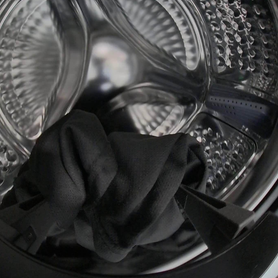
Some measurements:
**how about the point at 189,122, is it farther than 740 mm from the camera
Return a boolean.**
False

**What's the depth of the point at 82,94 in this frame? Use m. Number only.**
0.128

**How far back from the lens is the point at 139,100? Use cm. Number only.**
18.8

